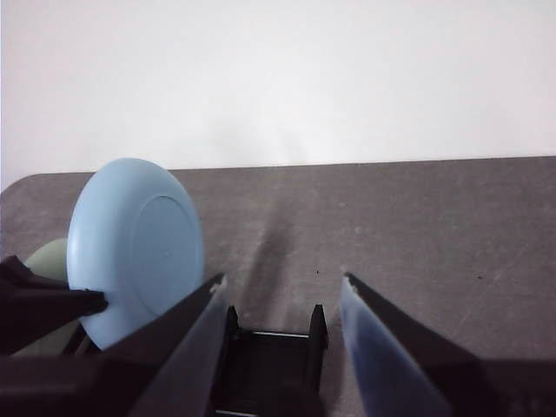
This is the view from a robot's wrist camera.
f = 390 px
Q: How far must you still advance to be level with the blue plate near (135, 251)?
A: 178mm in the pointing direction.
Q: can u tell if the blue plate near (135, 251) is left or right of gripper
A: That's left.
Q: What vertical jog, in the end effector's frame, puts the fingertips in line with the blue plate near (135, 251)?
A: You'd move 81mm down.
